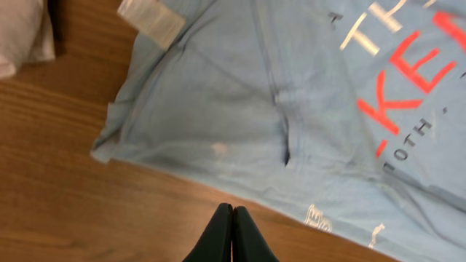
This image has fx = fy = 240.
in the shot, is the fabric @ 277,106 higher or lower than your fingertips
The fabric @ 277,106 is higher in the shot.
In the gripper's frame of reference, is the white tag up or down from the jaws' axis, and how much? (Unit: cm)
About 7.4 centimetres up.
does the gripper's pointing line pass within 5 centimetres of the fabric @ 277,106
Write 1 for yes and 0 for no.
1
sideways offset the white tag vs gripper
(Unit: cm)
It's 6.6 centimetres left.
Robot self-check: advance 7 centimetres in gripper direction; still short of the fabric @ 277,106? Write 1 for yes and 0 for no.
1
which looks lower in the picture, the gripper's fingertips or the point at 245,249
The point at 245,249 is lower in the picture.
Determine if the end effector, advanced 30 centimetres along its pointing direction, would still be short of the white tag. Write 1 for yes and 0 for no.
0
